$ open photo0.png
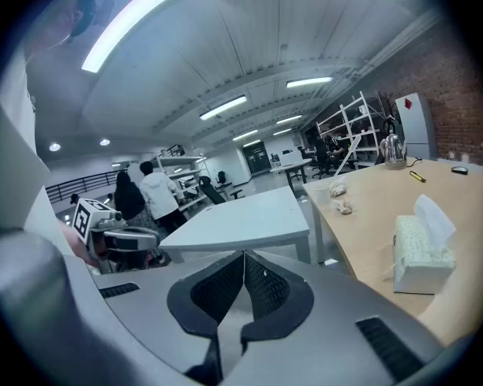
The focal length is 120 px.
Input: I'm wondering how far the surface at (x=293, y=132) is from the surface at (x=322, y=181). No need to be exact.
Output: The surface at (x=322, y=181) and the surface at (x=293, y=132) are 5.7 m apart.
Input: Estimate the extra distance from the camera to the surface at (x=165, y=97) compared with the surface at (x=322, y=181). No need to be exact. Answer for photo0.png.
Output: The depth gap between the surface at (x=322, y=181) and the farther surface at (x=165, y=97) is 1.1 m.
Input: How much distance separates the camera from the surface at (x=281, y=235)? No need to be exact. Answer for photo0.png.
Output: Measured from the camera, the surface at (x=281, y=235) is 0.4 m away.
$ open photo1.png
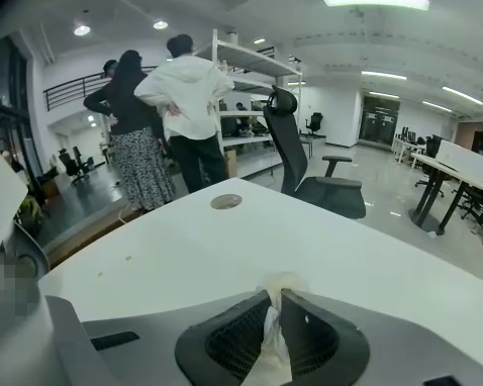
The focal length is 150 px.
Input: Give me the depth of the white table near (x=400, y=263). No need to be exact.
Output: In this image, the depth of the white table near (x=400, y=263) is roughly 0.1 m.
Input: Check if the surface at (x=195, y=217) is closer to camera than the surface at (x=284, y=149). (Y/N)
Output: Y
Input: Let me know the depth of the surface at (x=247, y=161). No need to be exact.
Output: Measured from the camera, the surface at (x=247, y=161) is 2.9 m away.
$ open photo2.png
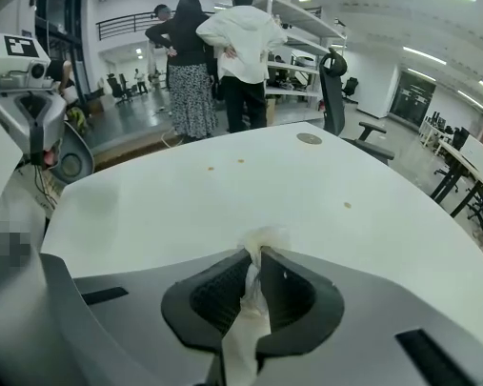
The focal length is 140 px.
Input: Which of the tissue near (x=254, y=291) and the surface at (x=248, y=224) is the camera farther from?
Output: In this photo, of the tissue near (x=254, y=291) and the surface at (x=248, y=224), the more distant one is the surface at (x=248, y=224).
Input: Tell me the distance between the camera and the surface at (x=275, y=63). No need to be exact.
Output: The surface at (x=275, y=63) has a depth from the camera of 1.3 m.
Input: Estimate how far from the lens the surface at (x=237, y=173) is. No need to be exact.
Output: From the look of it, the surface at (x=237, y=173) is 0.2 m from the camera.
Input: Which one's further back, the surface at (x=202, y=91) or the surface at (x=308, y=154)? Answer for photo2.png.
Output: Between the surface at (x=202, y=91) and the surface at (x=308, y=154), the greater distance from the camera belongs to the surface at (x=202, y=91).
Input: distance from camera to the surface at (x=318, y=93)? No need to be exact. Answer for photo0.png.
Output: The surface at (x=318, y=93) sits 2.9 m from the camera.
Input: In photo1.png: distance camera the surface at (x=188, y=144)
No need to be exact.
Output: The distance from the camera to the surface at (x=188, y=144) is 1.4 m.
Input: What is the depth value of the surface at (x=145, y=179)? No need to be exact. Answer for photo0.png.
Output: The surface at (x=145, y=179) is at a depth of 1.6 m.
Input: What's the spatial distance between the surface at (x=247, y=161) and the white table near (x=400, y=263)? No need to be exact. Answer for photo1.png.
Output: The straight-line distance between the surface at (x=247, y=161) and the white table near (x=400, y=263) is 2.9 m.
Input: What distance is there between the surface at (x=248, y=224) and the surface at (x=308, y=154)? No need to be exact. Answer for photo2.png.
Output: As the crow flies, the surface at (x=248, y=224) to the surface at (x=308, y=154) is 0.2 m.
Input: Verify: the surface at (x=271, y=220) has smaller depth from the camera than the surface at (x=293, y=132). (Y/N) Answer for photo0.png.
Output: Y
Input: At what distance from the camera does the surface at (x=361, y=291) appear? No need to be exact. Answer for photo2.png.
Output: The range from the camera to the surface at (x=361, y=291) is 0.1 m.
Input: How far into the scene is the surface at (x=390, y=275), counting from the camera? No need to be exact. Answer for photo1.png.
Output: Measured from the camera, the surface at (x=390, y=275) is 0.1 m away.
